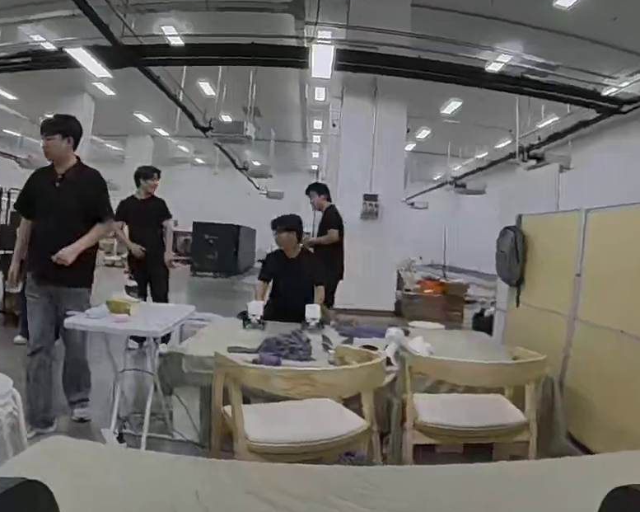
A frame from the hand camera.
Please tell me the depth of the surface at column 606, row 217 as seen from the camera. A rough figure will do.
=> 2.3 metres.
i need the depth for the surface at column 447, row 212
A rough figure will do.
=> 7.7 metres.
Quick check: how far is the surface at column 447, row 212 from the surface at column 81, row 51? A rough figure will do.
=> 6.2 metres.
